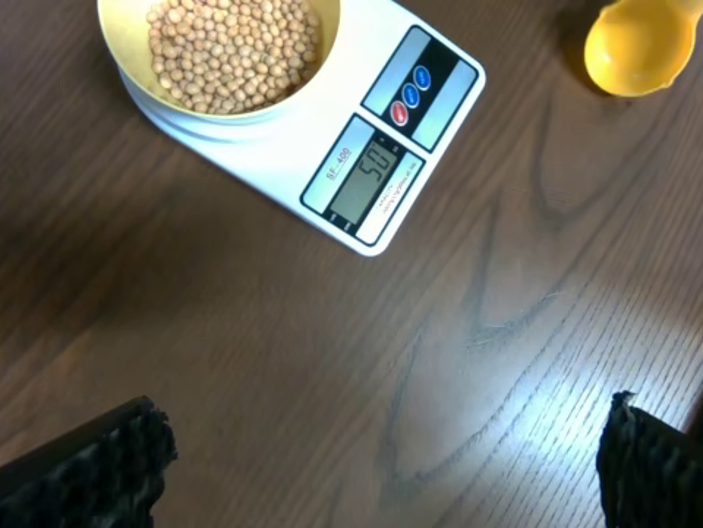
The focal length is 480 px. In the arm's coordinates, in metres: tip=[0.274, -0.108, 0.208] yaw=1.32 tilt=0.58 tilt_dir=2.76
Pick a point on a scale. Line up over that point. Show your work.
Scale: pixel (421, 81)
Spot straight below the gripper: (357, 356)
Error right in the image ≈ 0.038 m
Error up in the image ≈ 0.178 m
Image right, in the arm's axes = (cos(yaw), sin(yaw)) = (cos(1.32), sin(1.32)) = (0.248, 0.969)
Image up, in the arm's axes = (-sin(yaw), cos(yaw)) = (-0.969, 0.248)
Move = error right · image right + error up · image up = 0.038 · (0.248, 0.969) + 0.178 · (-0.969, 0.248) = (-0.163, 0.081) m
Goal = tip + move = (0.274, -0.108) + (-0.163, 0.081) = (0.111, -0.027) m
Distance to move = √((-0.163)² + 0.081²) = 0.182 m
Already lined up (within 0.02 m)? 0.182 ≥ 0.02, so no
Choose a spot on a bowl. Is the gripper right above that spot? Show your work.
Bowl: pixel (328, 35)
Spot straight below the gripper: (357, 356)
Error right in the image ≈ -0.020 m
Error up in the image ≈ 0.180 m
Image right, in the arm's axes = (cos(yaw), sin(yaw)) = (cos(1.32), sin(1.32)) = (0.248, 0.969)
Image up, in the arm's axes = (-sin(yaw), cos(yaw)) = (-0.969, 0.248)
Move = error right · image right + error up · image up = -0.020 · (0.248, 0.969) + 0.180 · (-0.969, 0.248) = (-0.179, 0.025) m
Goal = tip + move = (0.274, -0.108) + (-0.179, 0.025) = (0.095, -0.083) m
Distance to move = √((-0.179)² + 0.025²) = 0.181 m
Lined up (within 0.02 m)? 0.181 ≥ 0.02, so no
